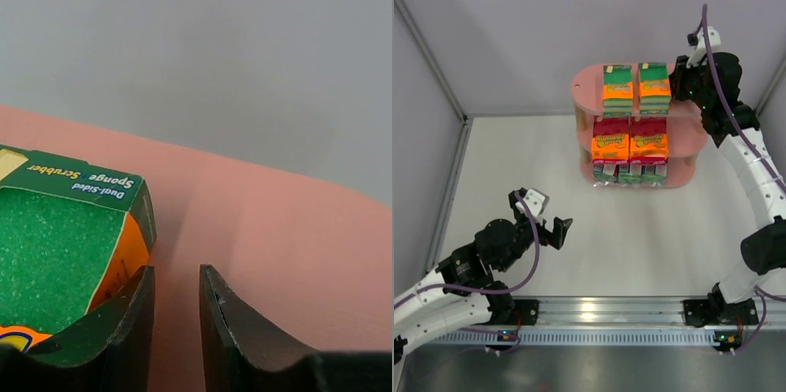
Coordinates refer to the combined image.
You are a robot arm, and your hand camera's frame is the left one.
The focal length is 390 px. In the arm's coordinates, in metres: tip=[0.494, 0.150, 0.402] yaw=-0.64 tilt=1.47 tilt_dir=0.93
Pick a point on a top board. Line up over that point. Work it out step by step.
Top board: at (314, 246)
Where the gripper would land: (177, 288)
Error right in the picture ≈ 0.061 m
Error up in the picture ≈ 0.019 m
Picture right, in the arm's axes = (cos(yaw), sin(yaw)) = (cos(-0.64), sin(-0.64)) = (0.802, -0.597)
Picture up, in the arm's axes = (-sin(yaw), cos(yaw)) = (0.597, 0.802)
Move = error right · picture right + error up · picture up = 0.061 · (0.802, -0.597) + 0.019 · (0.597, 0.802) = (0.060, -0.021) m
Target = tip + move = (0.494, 0.150) + (0.060, -0.021) = (0.554, 0.129) m
Distance to move = √(0.060² + (-0.021)²) = 0.064 m
Lined up before moving (within 0.02 m)? 0.064 ≥ 0.02, so no
